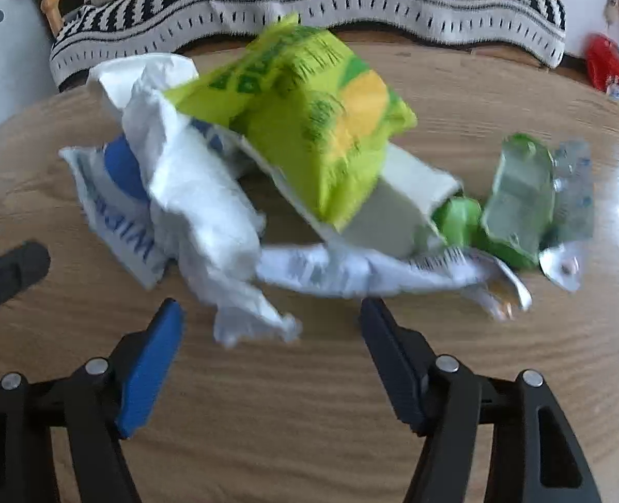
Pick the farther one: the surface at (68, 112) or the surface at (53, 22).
The surface at (53, 22).
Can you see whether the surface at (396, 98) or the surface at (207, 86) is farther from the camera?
The surface at (396, 98).
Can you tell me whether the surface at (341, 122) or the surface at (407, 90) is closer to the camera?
The surface at (341, 122).
